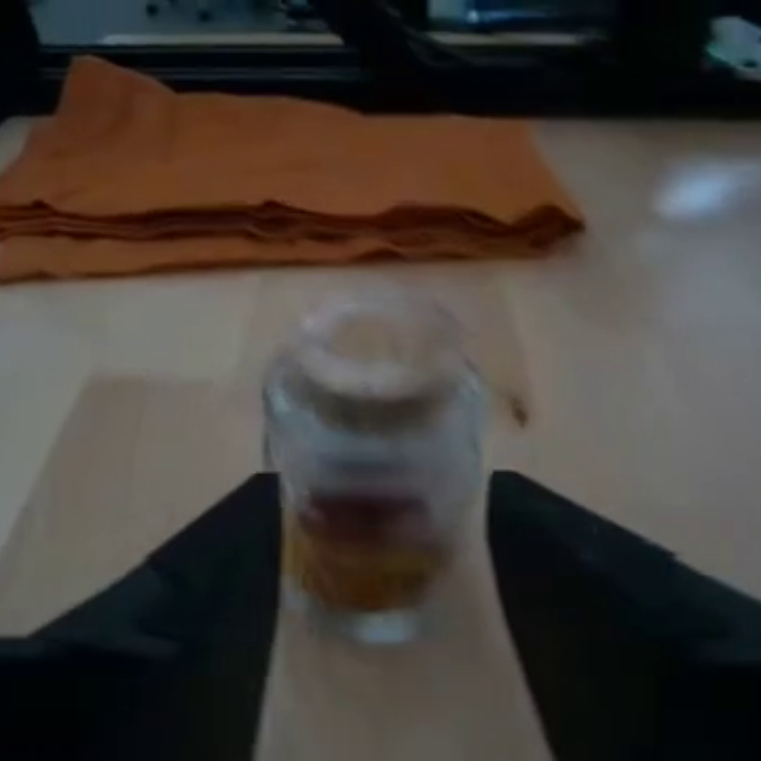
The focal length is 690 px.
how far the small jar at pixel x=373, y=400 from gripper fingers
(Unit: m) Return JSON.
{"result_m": 0.017}

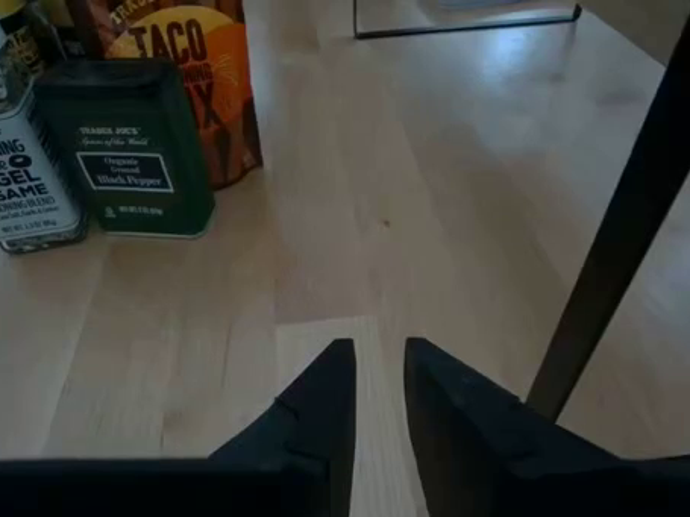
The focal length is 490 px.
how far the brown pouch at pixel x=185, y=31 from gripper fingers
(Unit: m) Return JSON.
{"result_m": 0.208}

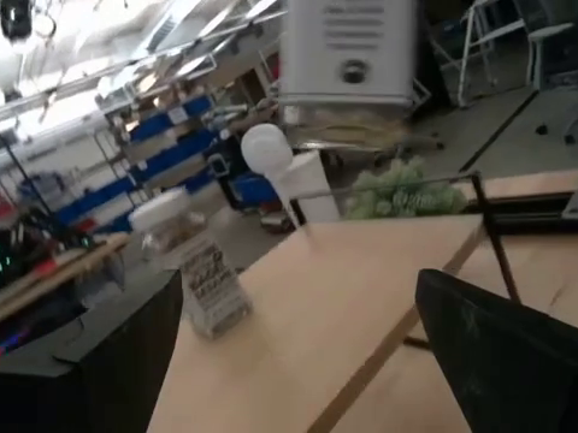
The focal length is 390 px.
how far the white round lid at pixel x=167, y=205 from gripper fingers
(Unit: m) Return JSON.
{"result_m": 0.182}

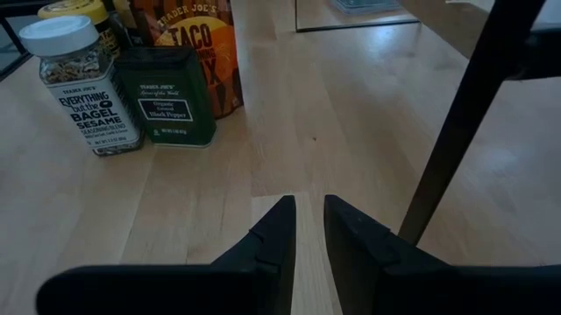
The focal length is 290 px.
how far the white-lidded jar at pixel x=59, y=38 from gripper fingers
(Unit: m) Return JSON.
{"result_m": 0.203}

